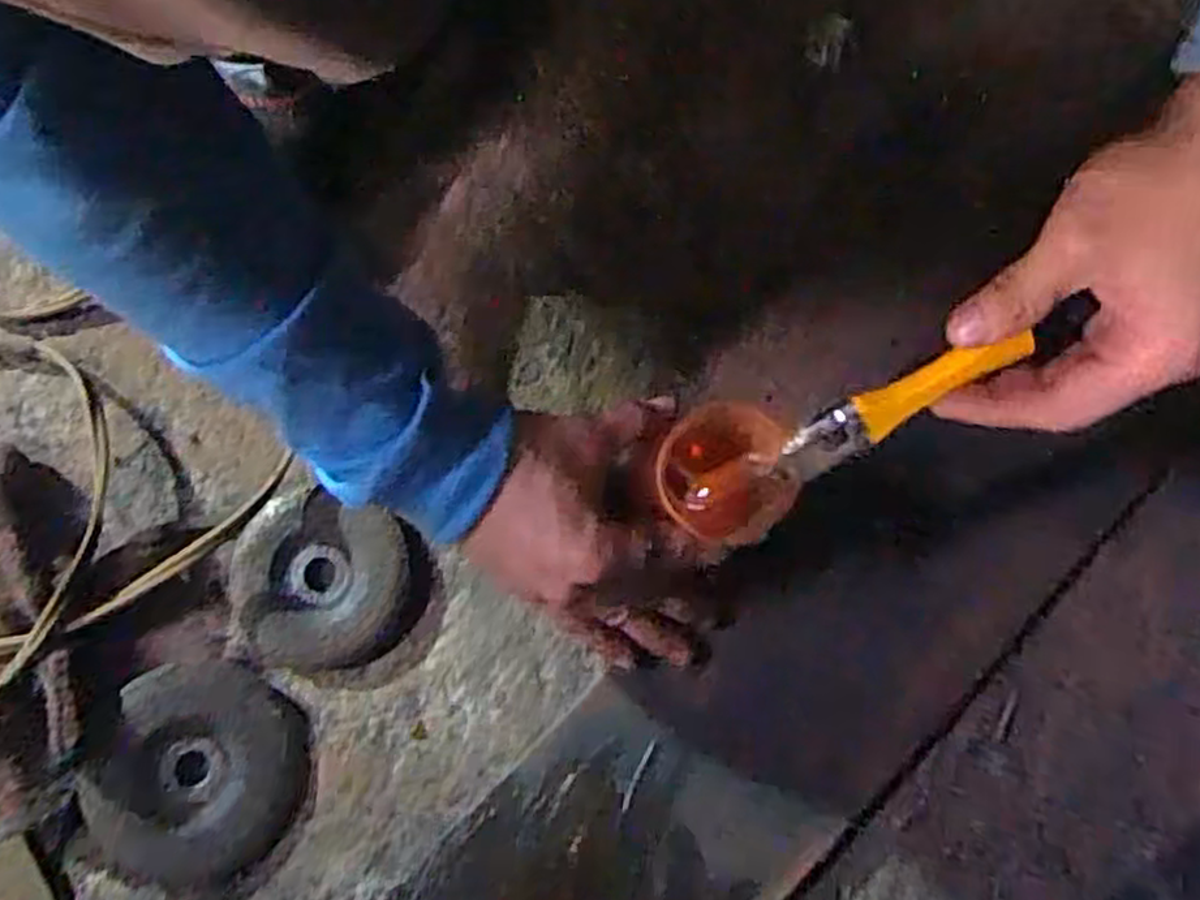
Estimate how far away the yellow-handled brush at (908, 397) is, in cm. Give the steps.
Opposite edges: (782, 470), (1032, 330)
Actual size parallel to the image plane ≈ 10.9 cm
Size in the image = √((1032 − 782)² + (470 − 330)²) = 287 px
Focal length ≈ 920 px
Distance from the camera = focal length × actual size / size in the image = 920 × 10.9 / 287 = 34.9 cm
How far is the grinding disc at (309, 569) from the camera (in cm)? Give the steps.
Opposite edges: (314, 486), (314, 674)
Actual size parallel to the image plane ≈ 9.1 cm
Size in the image = 674 − 486 = 188 px
Distance from the camera = focal length × actual size / size in the image = 920 × 9.1 / 188 = 44.5 cm
